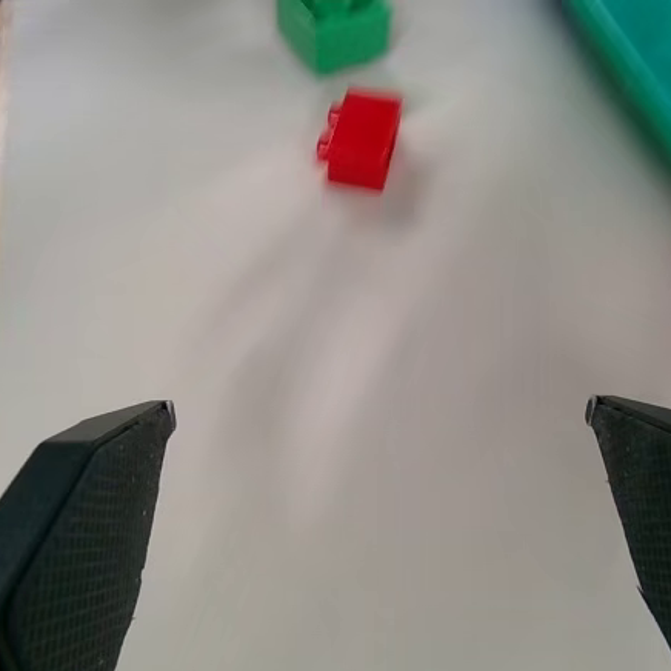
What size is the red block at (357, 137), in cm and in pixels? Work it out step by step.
Actual span ≈ 3.0 cm
Opposite edges: (348, 183), (367, 91)
Apparent span = √((367 − 348)² + (183 − 91)²) = 94 px
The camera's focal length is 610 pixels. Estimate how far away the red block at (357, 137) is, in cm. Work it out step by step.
Distance from the camera = focal length × actual span ÷ apparent span = 610 × 3.0 ÷ 94 = 19.5 cm
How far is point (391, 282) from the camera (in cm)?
17.8
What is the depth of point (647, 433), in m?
0.086
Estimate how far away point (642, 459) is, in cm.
8.6
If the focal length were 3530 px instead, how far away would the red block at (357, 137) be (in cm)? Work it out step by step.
Distance from the camera = focal length × actual span ÷ apparent span = 3530 × 3.0 ÷ 94 = 112.7 cm
